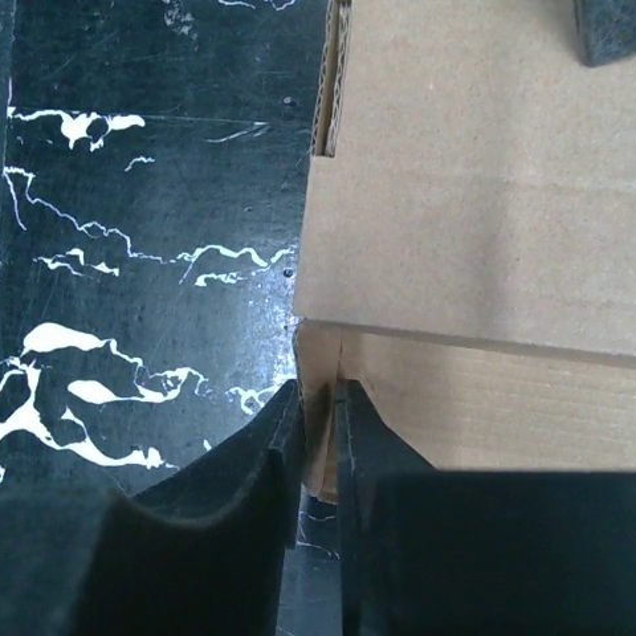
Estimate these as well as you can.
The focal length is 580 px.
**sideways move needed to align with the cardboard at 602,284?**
Estimate: 2.0 in to the right.

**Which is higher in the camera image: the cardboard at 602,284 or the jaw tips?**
The cardboard at 602,284 is higher in the camera image.

